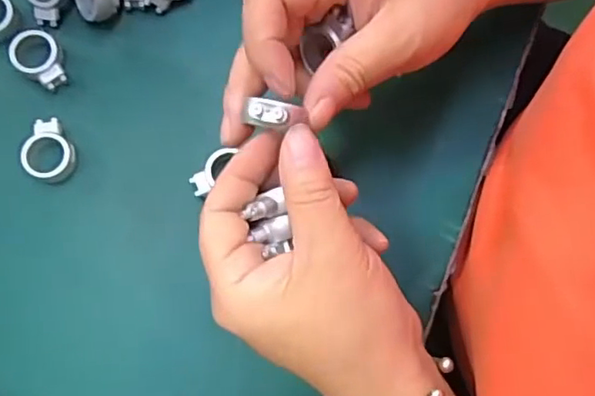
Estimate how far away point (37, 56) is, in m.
0.311
